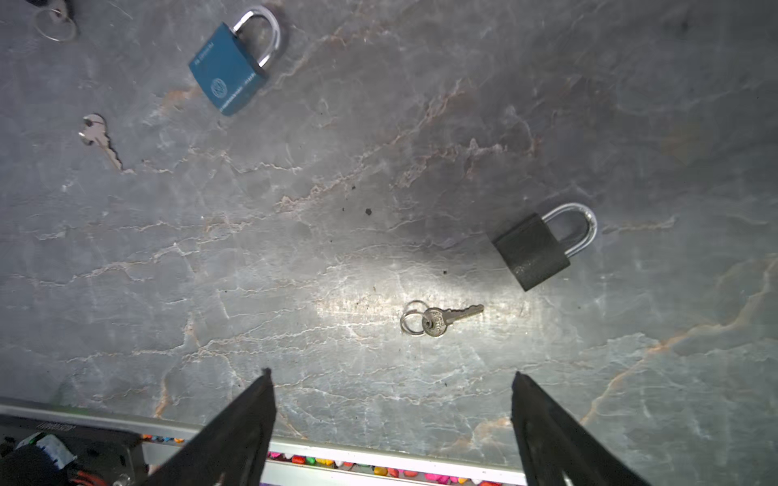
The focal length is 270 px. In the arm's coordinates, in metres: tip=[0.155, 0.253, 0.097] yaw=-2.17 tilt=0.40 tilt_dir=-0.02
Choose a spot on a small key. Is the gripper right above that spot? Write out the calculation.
Small key: pixel (439, 318)
Spot straight below the gripper: (420, 298)
Offset right in the image ≈ 0.012 m
Offset up in the image ≈ -0.011 m
Image right, in the arm's axes = (cos(yaw), sin(yaw)) = (cos(-2.17), sin(-2.17)) = (-0.564, -0.826)
Image up, in the arm's axes = (-sin(yaw), cos(yaw)) = (0.826, -0.564)
Move = offset right × image right + offset up × image up = 0.012 × (-0.564, -0.826) + (-0.011) × (0.826, -0.564) = (-0.016, -0.004) m
New position = tip + move = (0.155, 0.253) + (-0.016, -0.004) = (0.139, 0.249) m
Length of the move = √((-0.016)² + (-0.004)²) = 0.016 m
Lined up (within 0.02 m)? 0.016 < 0.02, so yes
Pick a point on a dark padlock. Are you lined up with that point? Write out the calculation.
Dark padlock: pixel (536, 257)
Spot straight below the gripper: (420, 298)
Offset right in the image ≈ 0.064 m
Offset up in the image ≈ 0.030 m
Image right, in the arm's axes = (cos(yaw), sin(yaw)) = (cos(-2.17), sin(-2.17)) = (-0.564, -0.826)
Image up, in the arm's axes = (-sin(yaw), cos(yaw)) = (0.826, -0.564)
Move = offset right × image right + offset up × image up = 0.064 × (-0.564, -0.826) + 0.030 × (0.826, -0.564) = (-0.011, -0.070) m
New position = tip + move = (0.155, 0.253) + (-0.011, -0.070) = (0.144, 0.183) m
Length of the move = √((-0.011)² + (-0.070)²) = 0.071 m
Lined up (within 0.02 m)? 0.071 ≥ 0.02, so no
